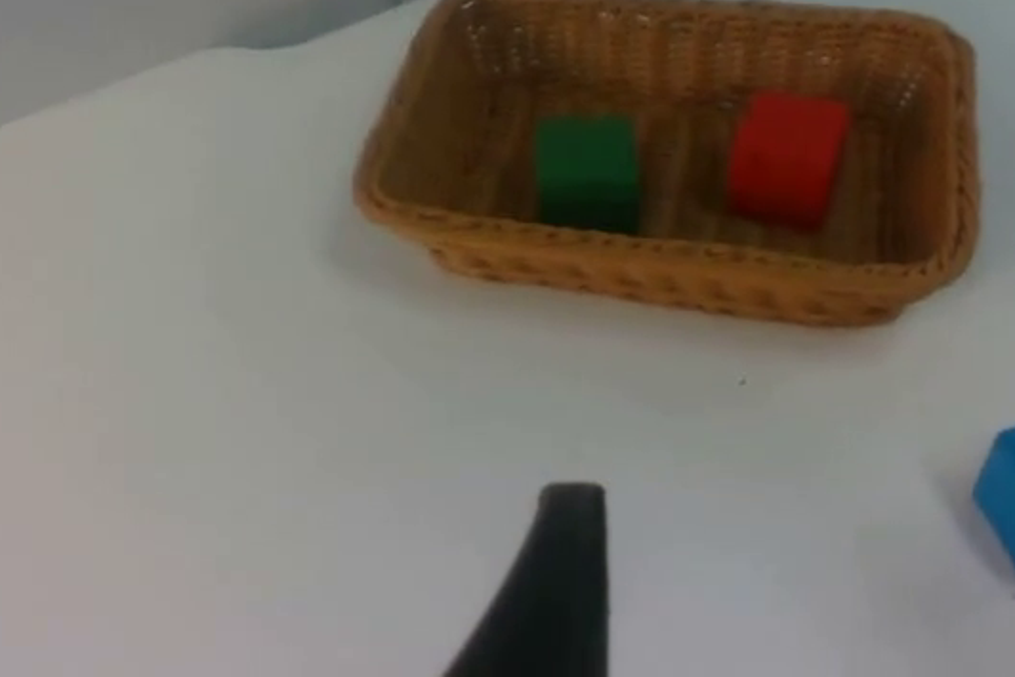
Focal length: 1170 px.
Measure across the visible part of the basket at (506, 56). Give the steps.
Real size ≈ 29.3 cm
Edges: (372, 131), (977, 177)
Size in pixels = sqrt((977 - 372)^2 + (177 - 131)^2) = 607 px
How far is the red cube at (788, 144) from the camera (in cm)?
58.5
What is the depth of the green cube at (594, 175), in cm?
56.8
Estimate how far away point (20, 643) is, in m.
0.485
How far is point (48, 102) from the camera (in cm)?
70.8
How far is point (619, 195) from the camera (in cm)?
56.8
